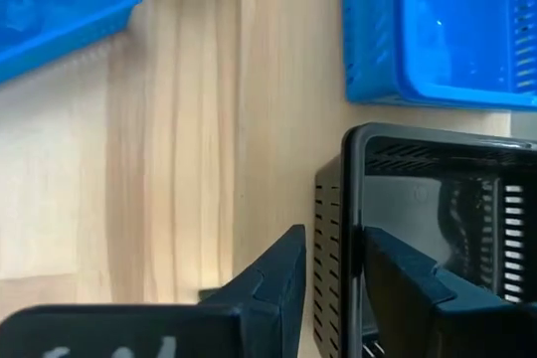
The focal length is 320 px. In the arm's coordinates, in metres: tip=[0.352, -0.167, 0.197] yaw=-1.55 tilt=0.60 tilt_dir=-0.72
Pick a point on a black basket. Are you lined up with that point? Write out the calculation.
Black basket: pixel (491, 200)
Spot straight below the gripper: (338, 235)
Error right in the picture: about 0.135 m
Error up in the picture: about 0.012 m
Picture right, in the arm's axes = (cos(yaw), sin(yaw)) = (cos(-1.55), sin(-1.55)) = (0.021, -1.000)
Picture up, in the arm's axes = (-sin(yaw), cos(yaw)) = (1.000, 0.021)
Move = error right * picture right + error up * picture up = 0.135 * (0.021, -1.000) + 0.012 * (1.000, 0.021) = (0.015, -0.135) m
Goal = tip + move = (0.352, -0.167) + (0.015, -0.135) = (0.367, -0.302) m
Length of the move = sqrt(0.015^2 + (-0.135)^2) = 0.136 m
Lined up (within 0.02 m)? 0.136 >= 0.02, so no
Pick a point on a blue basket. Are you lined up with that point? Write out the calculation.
Blue basket: pixel (473, 54)
Spot straight below the gripper: (338, 235)
Error right in the picture: about 0.129 m
Error up in the picture: about 0.109 m
Picture right, in the arm's axes = (cos(yaw), sin(yaw)) = (cos(-1.55), sin(-1.55)) = (0.021, -1.000)
Picture up, in the arm's axes = (-sin(yaw), cos(yaw)) = (1.000, 0.021)
Move = error right * picture right + error up * picture up = 0.129 * (0.021, -1.000) + 0.109 * (1.000, 0.021) = (0.112, -0.127) m
Goal = tip + move = (0.352, -0.167) + (0.112, -0.127) = (0.464, -0.294) m
Length of the move = sqrt(0.112^2 + (-0.127)^2) = 0.169 m
Lined up (within 0.02 m)? 0.169 >= 0.02, so no
